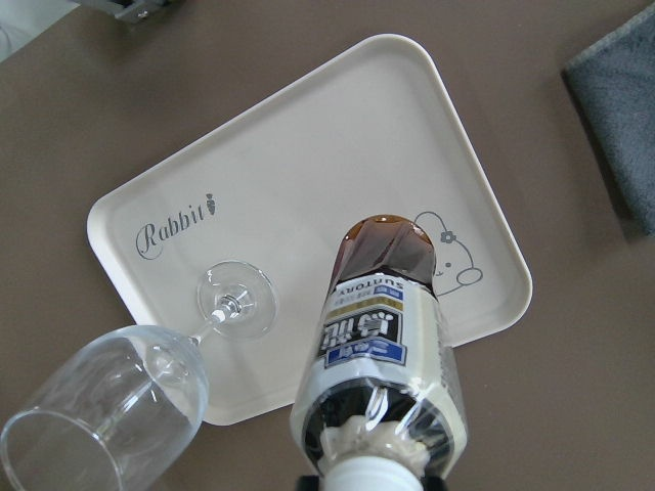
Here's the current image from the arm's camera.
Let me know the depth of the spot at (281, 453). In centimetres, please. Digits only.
42.4
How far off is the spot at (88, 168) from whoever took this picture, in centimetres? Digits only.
39.4
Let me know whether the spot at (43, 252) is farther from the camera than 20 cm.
yes
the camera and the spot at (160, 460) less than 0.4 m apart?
yes
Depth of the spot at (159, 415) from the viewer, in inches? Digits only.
9.3
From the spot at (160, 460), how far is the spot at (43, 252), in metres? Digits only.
0.278
